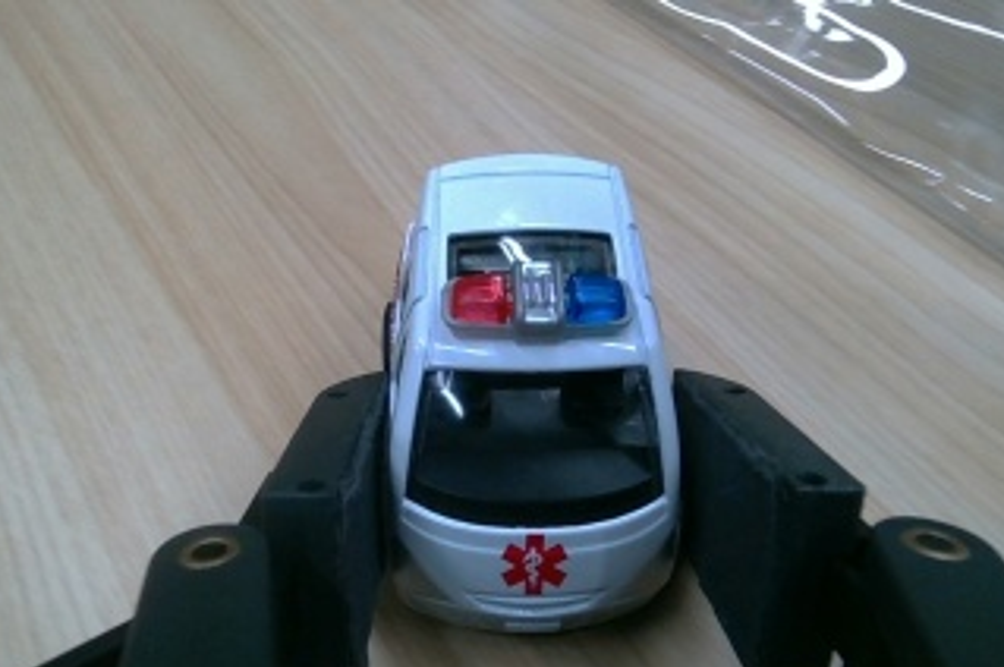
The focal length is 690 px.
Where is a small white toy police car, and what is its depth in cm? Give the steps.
Position in the image: (533, 442)
Opposite edges: (516, 155), (541, 629)
Span in pixels = sqrt((541 - 516)**2 + (629 - 155)**2) = 475 px
True span ~ 6.2 cm
Depth = focal length * true span / span in pixels = 690 * 6.2 / 475 = 9.0 cm
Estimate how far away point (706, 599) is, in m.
0.096
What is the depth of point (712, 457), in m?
0.082
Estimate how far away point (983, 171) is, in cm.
15.1
